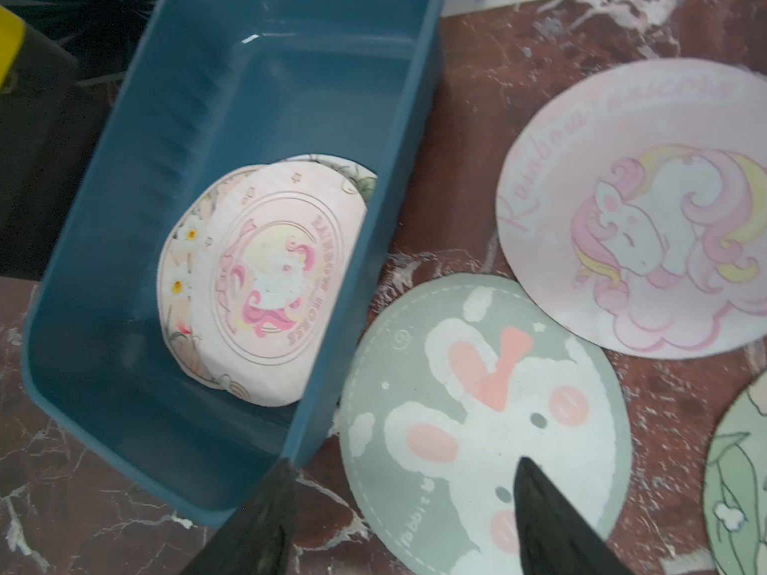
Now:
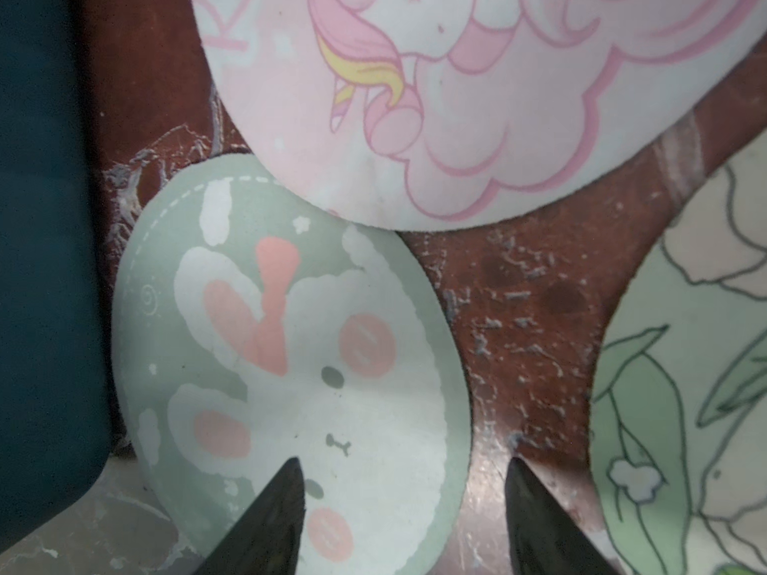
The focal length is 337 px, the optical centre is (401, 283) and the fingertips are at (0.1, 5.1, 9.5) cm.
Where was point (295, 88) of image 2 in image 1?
[553, 259]
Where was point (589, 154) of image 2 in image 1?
[713, 341]
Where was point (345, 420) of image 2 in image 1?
[541, 449]
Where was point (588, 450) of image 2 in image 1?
[702, 494]
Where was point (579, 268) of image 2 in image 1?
[702, 393]
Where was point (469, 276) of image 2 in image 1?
[639, 382]
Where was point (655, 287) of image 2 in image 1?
[743, 412]
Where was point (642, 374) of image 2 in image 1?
[735, 455]
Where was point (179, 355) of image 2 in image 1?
[414, 380]
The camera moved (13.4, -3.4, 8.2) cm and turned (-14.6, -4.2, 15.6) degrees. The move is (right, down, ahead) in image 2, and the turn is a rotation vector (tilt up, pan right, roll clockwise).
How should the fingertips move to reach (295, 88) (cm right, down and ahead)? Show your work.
In image 1: (553, 259)
Lens distortion: small
With the camera's turn undone = (553, 259) rotated by (14.6, 4.2, -15.6) degrees = (570, 118)
Shift in x = 570 - 295 = 275 px
Pixels from centre = 570 - 401 = 169 px
Depth = (focal length * move right - pixels from centre * move ahead) / shift = (337 * 13.4 - 169 * 8.2) / 275 = (4515.8 - 1385.8) / 275 = 3130 / 275 = 11.4 cm
Right of the camera ~ -3.6 cm
Down from the camera ~ -6.1 cm
From the fingertips = (right, down, depth) - fingertips = (-3.6, -6.1, 11.4) - (0.1, 5.1, 9.5) = (-3.7, -11.2, 1.9) cm
Would the fingertips close on that exact spot? no
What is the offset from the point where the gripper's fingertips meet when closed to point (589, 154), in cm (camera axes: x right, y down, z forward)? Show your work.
In image 1: (713, 341)
Lens distortion: small
With the camera's turn undone = (713, 341) rotated by (14.6, 4.2, -15.6) degrees = (762, 158)
Shift in x = 762 - 589 = 173 px
Pixels from centre = 762 - 401 = 361 px
Depth = (focal length * move right - pixels from centre * move ahead) / shift = (337 * 13.4 - 361 * 8.2) / 173 = (4515.8 - 2960.2) / 173 = 1555.6 / 173 = 9.0 cm
Right of the camera ~ 5.0 cm
Down from the camera ~ -3.2 cm
From the fingertips = (right, down, depth) - fingertips = (5.0, -3.2, 9.0) - (0.1, 5.1, 9.5) = (4.9, -8.3, -0.5) cm
Would the fingertips close on that exact spot? no
